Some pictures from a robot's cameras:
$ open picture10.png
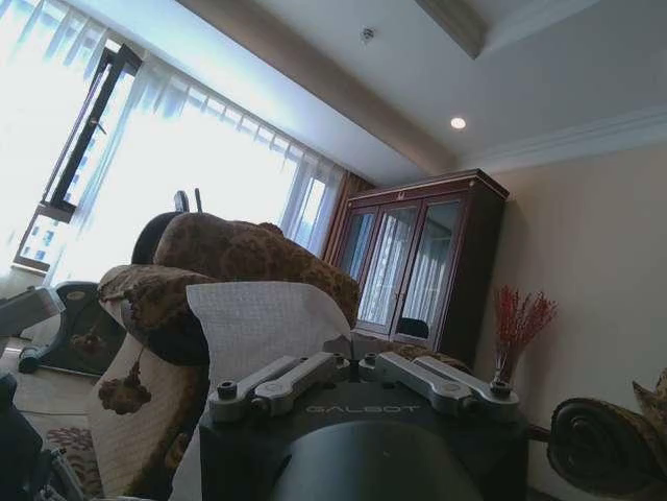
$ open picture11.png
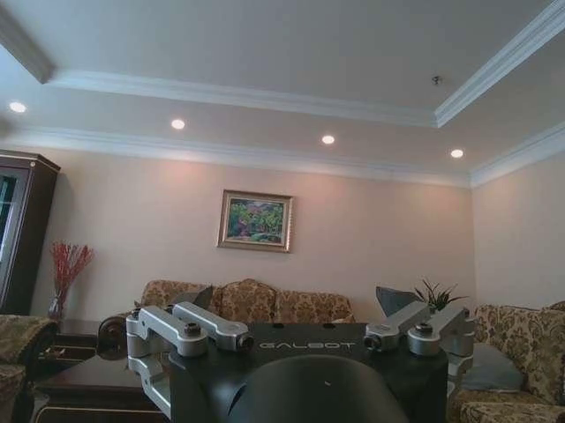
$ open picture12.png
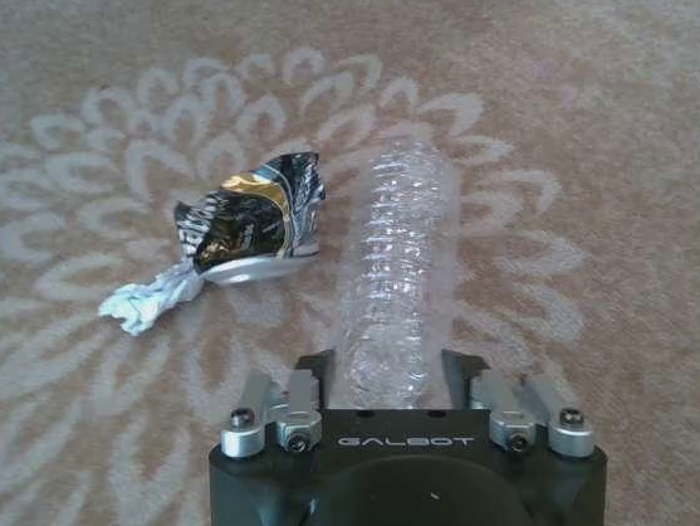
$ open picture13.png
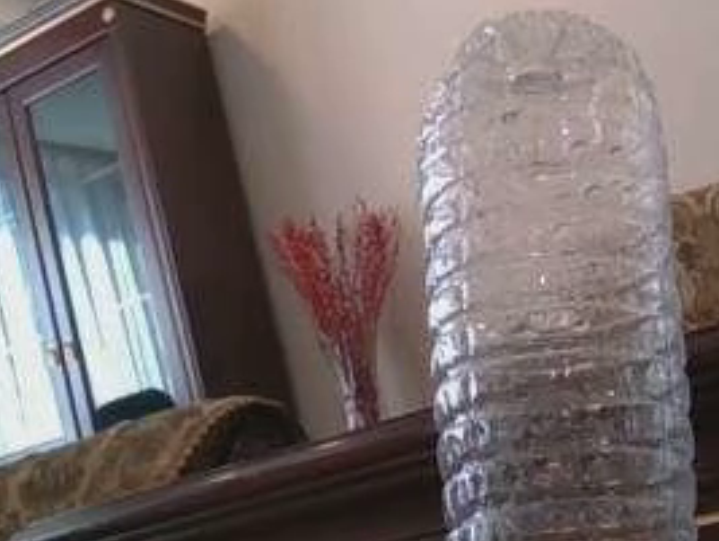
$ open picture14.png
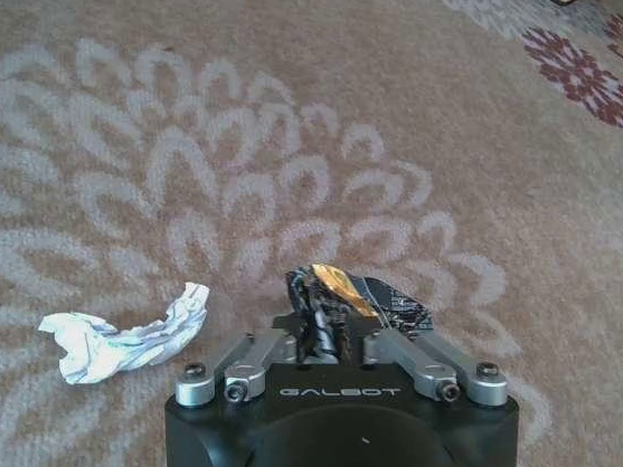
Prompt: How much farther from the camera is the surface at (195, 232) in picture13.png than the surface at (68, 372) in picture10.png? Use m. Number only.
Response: 0.92

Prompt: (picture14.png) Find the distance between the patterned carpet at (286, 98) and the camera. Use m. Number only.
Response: 0.36

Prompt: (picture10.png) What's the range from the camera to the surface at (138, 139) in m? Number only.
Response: 3.31

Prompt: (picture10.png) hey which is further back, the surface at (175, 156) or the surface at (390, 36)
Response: surface at (175, 156)

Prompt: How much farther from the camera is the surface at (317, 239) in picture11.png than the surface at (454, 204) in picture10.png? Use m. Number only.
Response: 0.84

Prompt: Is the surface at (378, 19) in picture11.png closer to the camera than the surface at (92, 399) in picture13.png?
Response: yes

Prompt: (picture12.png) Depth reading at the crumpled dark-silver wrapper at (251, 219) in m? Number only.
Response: 0.29

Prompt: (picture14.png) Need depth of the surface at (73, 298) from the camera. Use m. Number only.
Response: 0.22

